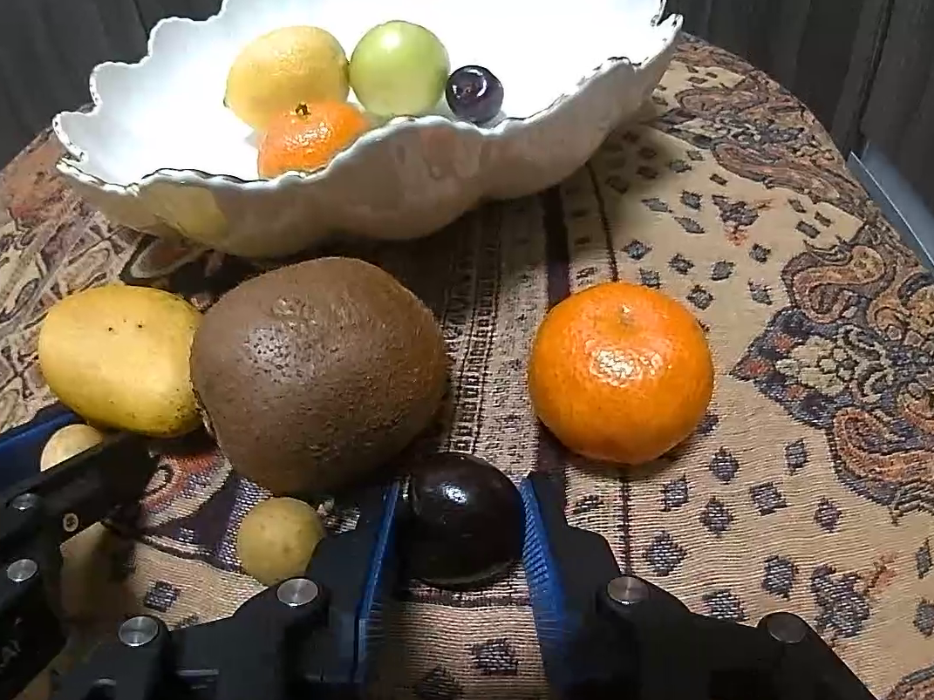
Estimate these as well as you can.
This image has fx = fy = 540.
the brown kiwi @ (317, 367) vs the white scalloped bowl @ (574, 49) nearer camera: The brown kiwi
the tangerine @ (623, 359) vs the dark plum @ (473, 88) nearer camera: The tangerine
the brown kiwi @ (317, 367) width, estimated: 6 centimeters
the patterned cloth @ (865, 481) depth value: 12 centimeters
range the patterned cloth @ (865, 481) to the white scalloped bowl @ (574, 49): 23 centimeters
